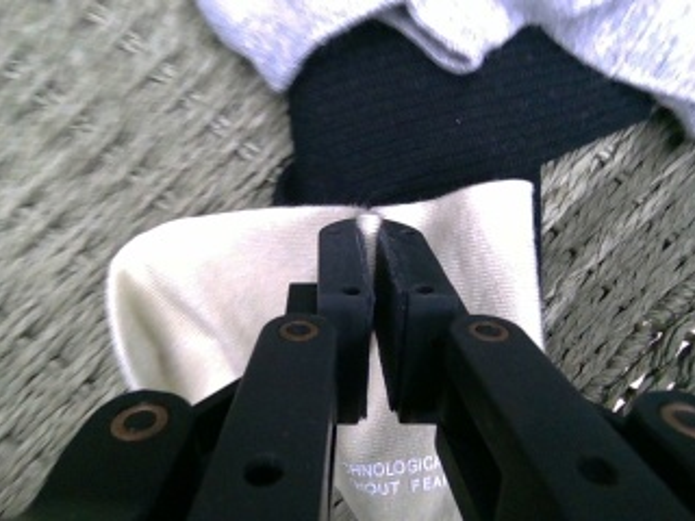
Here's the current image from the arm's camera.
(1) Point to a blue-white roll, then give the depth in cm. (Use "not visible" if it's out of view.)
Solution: not visible
(2) Point to a grey sock. (Use "not visible" if it's out of view.)
Solution: x=637, y=44
(3) Is the cream sock at x=233, y=294 at less than 18 cm from the camera? (Use "not visible" if it's out of view.)
Solution: Yes
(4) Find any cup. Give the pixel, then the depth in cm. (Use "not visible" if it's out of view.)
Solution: not visible
(5) depth of the basket at x=14, y=163
(Use "not visible" if it's out of view.)
Solution: 12.1 cm.
